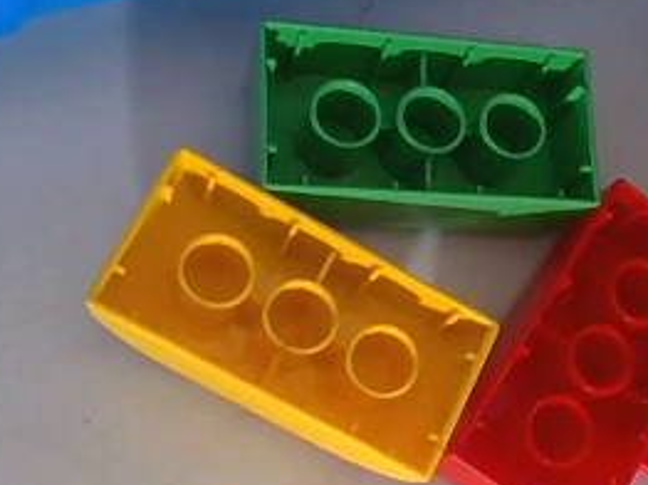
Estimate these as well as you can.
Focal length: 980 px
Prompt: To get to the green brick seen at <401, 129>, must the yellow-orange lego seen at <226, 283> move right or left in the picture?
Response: right

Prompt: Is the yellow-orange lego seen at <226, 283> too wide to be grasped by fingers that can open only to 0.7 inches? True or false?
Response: true

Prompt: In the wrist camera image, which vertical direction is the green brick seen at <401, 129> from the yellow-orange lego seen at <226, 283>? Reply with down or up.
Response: up

